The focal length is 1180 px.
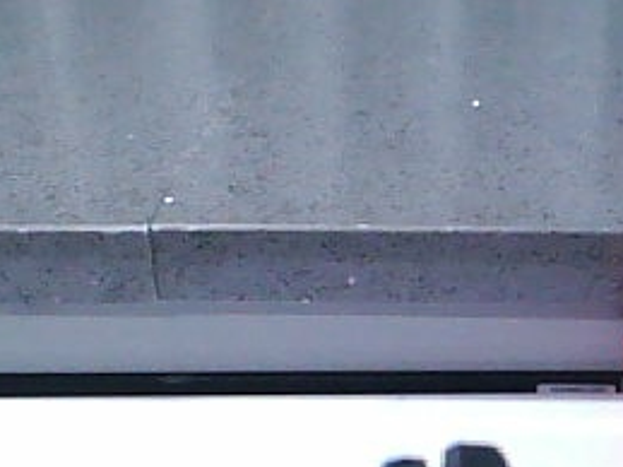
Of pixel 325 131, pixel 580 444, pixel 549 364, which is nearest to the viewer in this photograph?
pixel 580 444

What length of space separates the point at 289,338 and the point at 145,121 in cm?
16.7

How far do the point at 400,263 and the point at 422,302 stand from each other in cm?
2.2

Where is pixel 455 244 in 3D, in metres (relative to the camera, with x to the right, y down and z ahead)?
(0.065, 0.005, 0.533)

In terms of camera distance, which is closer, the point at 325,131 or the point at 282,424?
the point at 282,424

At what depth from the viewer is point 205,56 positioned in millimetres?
778

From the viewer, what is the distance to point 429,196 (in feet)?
1.851

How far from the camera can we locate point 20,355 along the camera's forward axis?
60.2 centimetres

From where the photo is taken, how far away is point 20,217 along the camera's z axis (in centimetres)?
56.3

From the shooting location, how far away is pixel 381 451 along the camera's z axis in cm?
54.2

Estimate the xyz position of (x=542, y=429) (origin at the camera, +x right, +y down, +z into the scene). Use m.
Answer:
(0.108, 0.092, 0.550)

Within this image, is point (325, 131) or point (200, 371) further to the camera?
point (325, 131)

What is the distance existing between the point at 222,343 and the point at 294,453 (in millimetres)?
74

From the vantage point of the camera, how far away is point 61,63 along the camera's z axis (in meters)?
0.771

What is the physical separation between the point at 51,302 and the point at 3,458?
73 millimetres

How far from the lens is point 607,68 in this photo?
2.390 ft

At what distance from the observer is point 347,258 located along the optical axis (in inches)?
21.34

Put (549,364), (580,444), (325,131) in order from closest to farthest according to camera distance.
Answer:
(580,444) < (549,364) < (325,131)

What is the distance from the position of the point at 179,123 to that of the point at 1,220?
0.139 m

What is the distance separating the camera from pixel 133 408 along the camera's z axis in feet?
1.918

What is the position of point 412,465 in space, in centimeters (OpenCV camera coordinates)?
(0.9, 2.1, 10.9)

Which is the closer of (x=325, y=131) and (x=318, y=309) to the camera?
(x=318, y=309)

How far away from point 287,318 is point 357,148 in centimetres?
10.5
